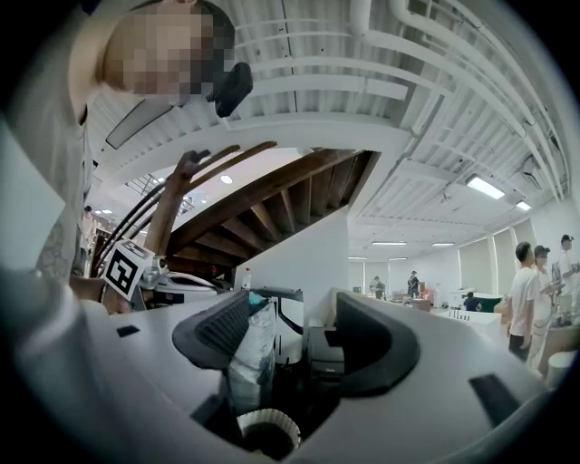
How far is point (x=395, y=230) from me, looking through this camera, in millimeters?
3205 mm
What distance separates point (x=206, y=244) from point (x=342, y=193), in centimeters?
171.5 cm
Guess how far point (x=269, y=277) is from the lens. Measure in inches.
79.0 in
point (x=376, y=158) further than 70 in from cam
no
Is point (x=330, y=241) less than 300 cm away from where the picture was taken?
yes
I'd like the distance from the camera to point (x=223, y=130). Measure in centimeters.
102.0 cm
